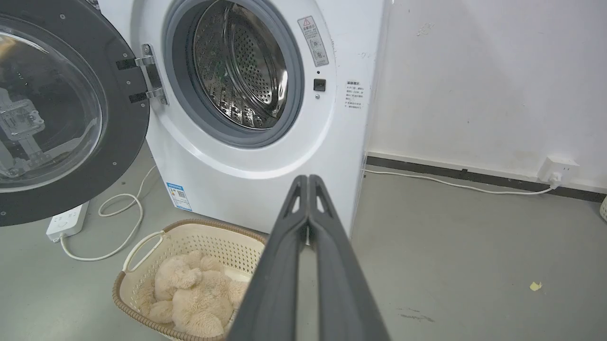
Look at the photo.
(1) what is distance of the spot at (58, 201) to the camera
(in inches) Round it.
Solution: Around 18 in
(2) Work out how far the spot at (160, 266) is from the camera's viewpoint. (in inches) Round it.
Solution: Around 21 in
(3) depth of the spot at (390, 137)
(in inches) Round it.
Solution: Around 38 in
(4) distance the spot at (507, 261) and the spot at (292, 15)
(in inches) Round it.
Solution: Around 33 in
(5) Camera-wise, the spot at (137, 240) or the spot at (292, 15), which is closer?
Solution: The spot at (292, 15)
(6) Could you estimate how far the spot at (507, 261) is from the camera (inches)? Round it.
Solution: Around 25 in
(7) Depth estimate for the spot at (375, 43), please. (in inches) Round it.
Solution: Around 14 in
(8) how far the spot at (160, 266) from the spot at (137, 240)
(in inches) Round it.
Solution: Around 10 in
